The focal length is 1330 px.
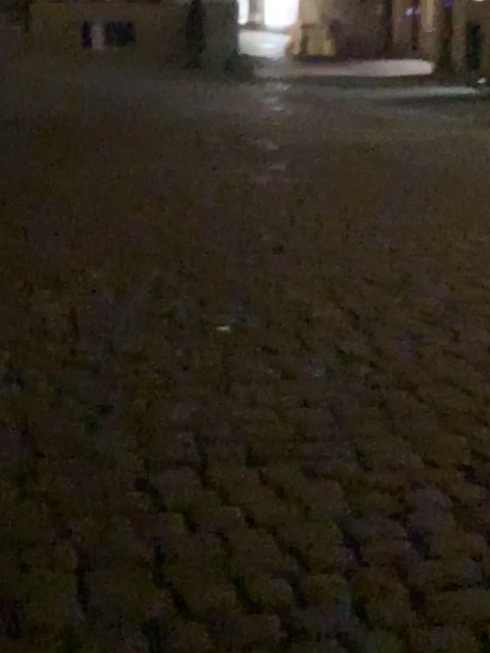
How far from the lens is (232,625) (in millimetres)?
2760

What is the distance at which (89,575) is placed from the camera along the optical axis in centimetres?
296

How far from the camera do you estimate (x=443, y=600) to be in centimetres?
286

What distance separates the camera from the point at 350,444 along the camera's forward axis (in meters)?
3.72

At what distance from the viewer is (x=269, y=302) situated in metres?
5.02

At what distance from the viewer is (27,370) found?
4.25 metres

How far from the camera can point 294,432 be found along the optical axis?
12.5 ft

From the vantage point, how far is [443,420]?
3909 millimetres
